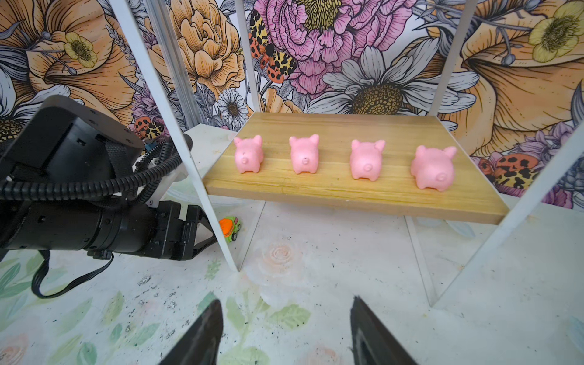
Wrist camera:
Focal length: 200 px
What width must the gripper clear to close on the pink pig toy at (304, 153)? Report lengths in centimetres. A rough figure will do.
3 centimetres
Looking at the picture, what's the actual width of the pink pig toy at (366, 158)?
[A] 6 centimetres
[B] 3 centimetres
B
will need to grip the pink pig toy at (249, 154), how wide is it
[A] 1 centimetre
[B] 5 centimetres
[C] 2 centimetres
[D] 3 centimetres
D
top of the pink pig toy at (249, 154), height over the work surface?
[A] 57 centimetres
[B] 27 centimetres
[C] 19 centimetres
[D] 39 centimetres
C
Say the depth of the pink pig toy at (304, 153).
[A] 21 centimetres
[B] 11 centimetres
A
